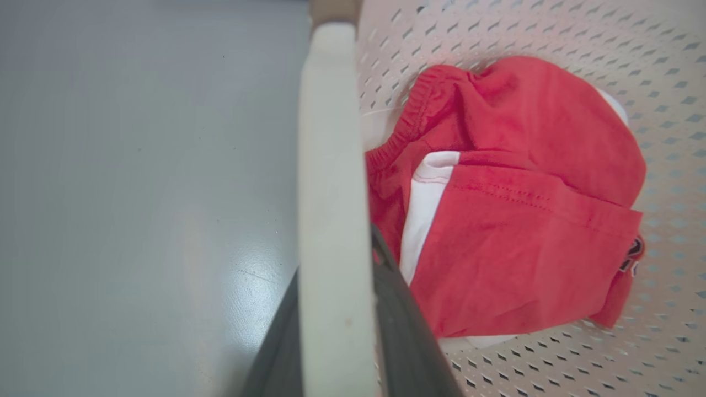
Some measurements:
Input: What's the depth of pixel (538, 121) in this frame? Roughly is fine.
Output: 157mm.
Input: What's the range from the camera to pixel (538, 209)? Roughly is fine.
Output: 140mm, roughly.
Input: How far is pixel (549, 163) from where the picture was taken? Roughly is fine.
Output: I'd say 164mm.
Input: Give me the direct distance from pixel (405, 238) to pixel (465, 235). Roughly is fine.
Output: It comes to 32mm.
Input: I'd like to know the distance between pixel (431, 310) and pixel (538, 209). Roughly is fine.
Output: Around 79mm.
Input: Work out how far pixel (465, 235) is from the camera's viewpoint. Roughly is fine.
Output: Around 146mm.
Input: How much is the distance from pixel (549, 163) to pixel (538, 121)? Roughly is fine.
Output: Around 28mm, point to point.
